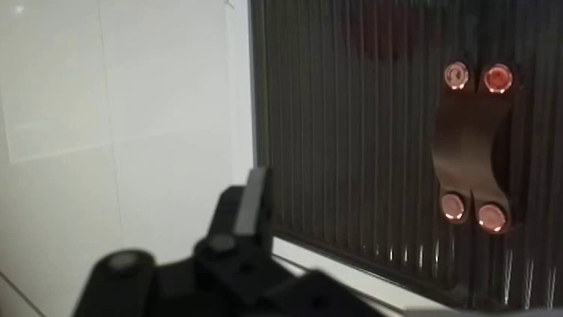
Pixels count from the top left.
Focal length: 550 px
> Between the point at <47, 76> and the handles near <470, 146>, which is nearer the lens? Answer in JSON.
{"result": "handles near <470, 146>"}
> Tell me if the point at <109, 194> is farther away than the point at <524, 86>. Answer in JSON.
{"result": true}
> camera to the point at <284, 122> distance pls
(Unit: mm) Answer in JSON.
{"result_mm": 410}
